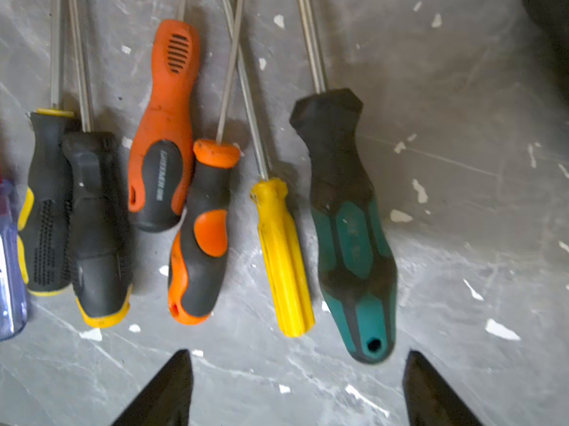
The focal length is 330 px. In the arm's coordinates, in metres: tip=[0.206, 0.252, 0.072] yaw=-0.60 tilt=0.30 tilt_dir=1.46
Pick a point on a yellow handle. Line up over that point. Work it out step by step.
Yellow handle: pixel (283, 253)
Spot straight below the gripper: (305, 267)
Gap right in the image ≈ -0.010 m
Gap up in the image ≈ 0.008 m
Image right, in the arm's axes = (cos(yaw), sin(yaw)) = (cos(-0.60), sin(-0.60)) = (0.825, -0.565)
Image up, in the arm's axes = (-sin(yaw), cos(yaw)) = (0.565, 0.825)
Move = gap right × image right + gap up × image up = -0.010 × (0.825, -0.565) + 0.008 × (0.565, 0.825) = (-0.004, 0.012) m
New position = tip + move = (0.206, 0.252) + (-0.004, 0.012) = (0.202, 0.264) m
Length of the move = √((-0.004)² + 0.012²) = 0.013 m
Lined up to begin with (within 0.02 m)? 0.013 < 0.02, so yes
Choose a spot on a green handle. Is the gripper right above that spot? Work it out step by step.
Green handle: pixel (352, 253)
Spot straight below the gripper: (305, 267)
Gap right in the image ≈ 0.021 m
Gap up in the image ≈ 0.018 m
Image right, in the arm's axes = (cos(yaw), sin(yaw)) = (cos(-0.60), sin(-0.60)) = (0.825, -0.565)
Image up, in the arm's axes = (-sin(yaw), cos(yaw)) = (0.565, 0.825)
Move = gap right × image right + gap up × image up = 0.021 × (0.825, -0.565) + 0.018 × (0.565, 0.825) = (0.027, 0.003) m
New position = tip + move = (0.206, 0.252) + (0.027, 0.003) = (0.233, 0.255) m
Length of the move = √(0.027² + 0.003²) = 0.027 m
Lined up (within 0.02 m)? 0.027 ≥ 0.02, so no
